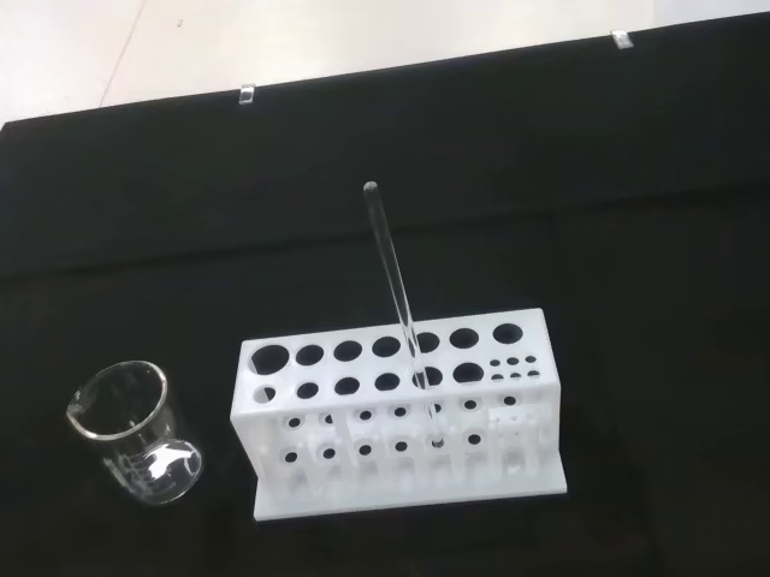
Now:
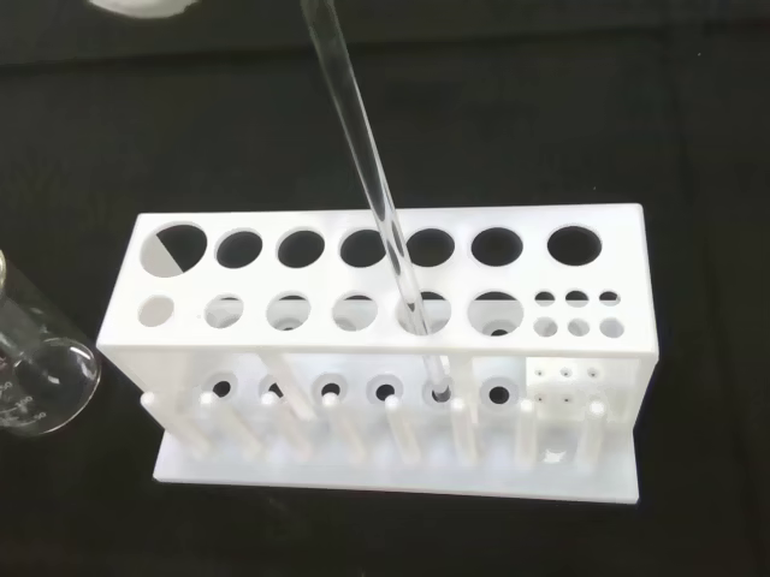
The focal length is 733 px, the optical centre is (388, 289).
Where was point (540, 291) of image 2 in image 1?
[492, 359]
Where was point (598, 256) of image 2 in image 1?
[521, 337]
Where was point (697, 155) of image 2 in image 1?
[578, 286]
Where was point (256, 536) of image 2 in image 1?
[329, 544]
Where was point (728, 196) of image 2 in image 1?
[600, 309]
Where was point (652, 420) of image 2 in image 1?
[570, 443]
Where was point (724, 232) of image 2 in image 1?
[600, 330]
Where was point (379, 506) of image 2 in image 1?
[407, 515]
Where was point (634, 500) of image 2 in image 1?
[564, 490]
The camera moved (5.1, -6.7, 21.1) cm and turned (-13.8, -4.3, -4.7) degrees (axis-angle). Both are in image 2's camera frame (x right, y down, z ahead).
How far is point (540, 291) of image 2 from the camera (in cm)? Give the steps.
In image 1: (492, 359)
Lens distortion: small
With the camera's turn undone = (492, 359) rotated by (13.8, 4.3, 4.7) degrees = (551, 192)
Parallax in y = 192 - 291 = -99 px
Pixels from centre = 192 - 289 = -97 px
Depth = (focal length * move down - pixels from centre * move ahead) / parallax = (733 * (-6.7) - (-97) * 21.1) / (-99) = (-4911.1 - (-2046.7)) / (-99) = -2864.4 / (-99) = 28.9 cm
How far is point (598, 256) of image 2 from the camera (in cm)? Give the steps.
In image 1: (521, 337)
Lens distortion: small
With the camera's turn undone = (521, 337) rotated by (13.8, 4.3, 4.7) degrees = (584, 172)
Parallax in y = 172 - 256 = -84 px
Pixels from centre = 172 - 289 = -117 px
Depth = (focal length * move down - pixels from centre * move ahead) / parallax = (733 * (-6.7) - (-117) * 21.1) / (-84) = (-4911.1 - (-2468.7)) / (-84) = -2442.4 / (-84) = 29.1 cm
